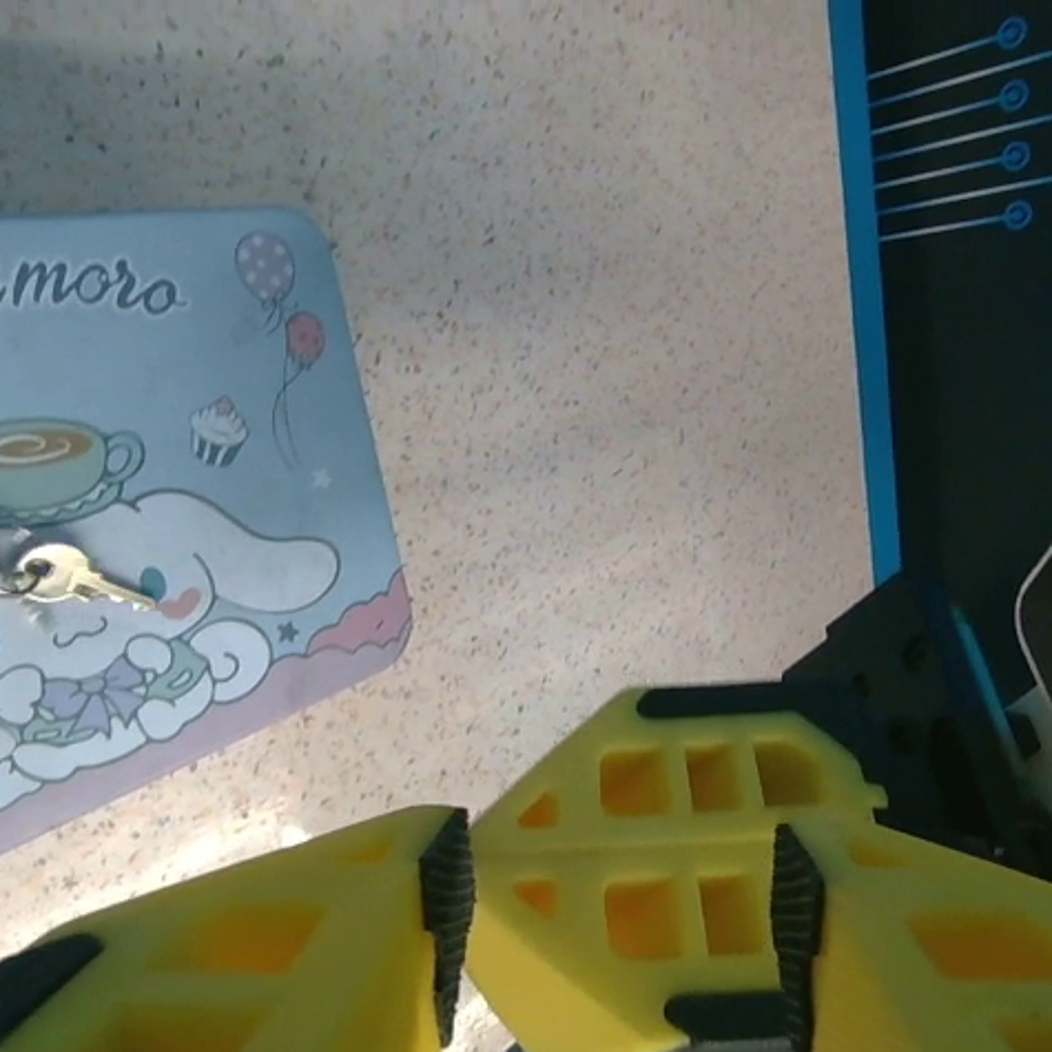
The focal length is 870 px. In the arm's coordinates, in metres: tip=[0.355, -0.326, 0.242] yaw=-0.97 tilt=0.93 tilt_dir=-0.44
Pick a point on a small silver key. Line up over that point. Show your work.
Small silver key: pixel (65, 574)
Going straight down, the gripper lands at: (108, 657)
Error right in the image ≈ -0.009 m
Error up in the image ≈ 0.019 m
Image right, in the arm's axes = (cos(yaw), sin(yaw)) = (cos(-0.97), sin(-0.97)) = (0.565, -0.825)
Image up, in the arm's axes = (-sin(yaw), cos(yaw)) = (0.825, 0.565)
Move = error right × image right + error up × image up = -0.009 × (0.565, -0.825) + 0.019 × (0.825, 0.565) = (0.011, 0.018) m
Target = tip + move = (0.355, -0.326) + (0.011, 0.018) = (0.366, -0.308) m
Distance to move = √(0.011² + 0.018²) = 0.021 m
Lined up before moving (within 0.02 m)? 0.021 ≥ 0.02, so no
